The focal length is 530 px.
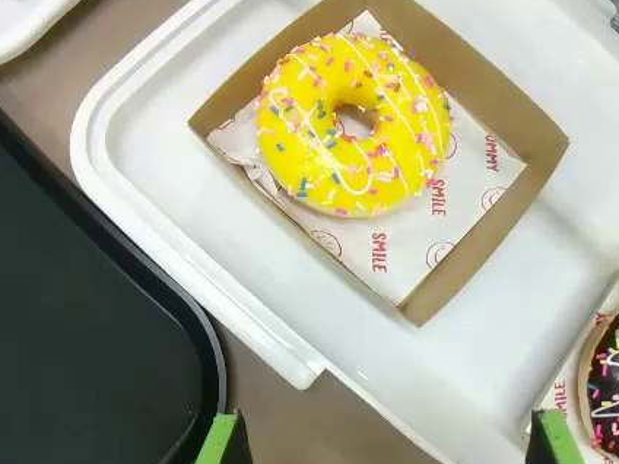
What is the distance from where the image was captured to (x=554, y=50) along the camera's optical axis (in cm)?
25.7

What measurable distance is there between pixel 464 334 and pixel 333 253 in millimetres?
68

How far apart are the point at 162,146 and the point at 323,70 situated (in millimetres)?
86

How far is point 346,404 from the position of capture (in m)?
0.22

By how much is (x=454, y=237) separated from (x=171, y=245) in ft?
0.41

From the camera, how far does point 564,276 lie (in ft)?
0.75

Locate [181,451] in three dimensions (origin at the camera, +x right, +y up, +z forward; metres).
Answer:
(-0.061, -0.100, 0.227)

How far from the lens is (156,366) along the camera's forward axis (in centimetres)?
23.9

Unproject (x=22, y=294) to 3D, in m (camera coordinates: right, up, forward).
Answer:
(-0.155, -0.031, 0.258)

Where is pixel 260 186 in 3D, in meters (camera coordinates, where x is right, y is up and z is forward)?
(-0.023, 0.021, 0.246)

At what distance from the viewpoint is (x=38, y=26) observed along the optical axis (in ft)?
0.88

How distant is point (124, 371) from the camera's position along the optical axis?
0.24m

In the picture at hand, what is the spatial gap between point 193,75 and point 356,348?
0.16 meters

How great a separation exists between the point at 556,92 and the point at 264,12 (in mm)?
158

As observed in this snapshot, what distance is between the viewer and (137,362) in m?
0.24

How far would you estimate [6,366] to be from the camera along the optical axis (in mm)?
249

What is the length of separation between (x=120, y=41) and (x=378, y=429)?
24.6cm

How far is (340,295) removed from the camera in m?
0.23
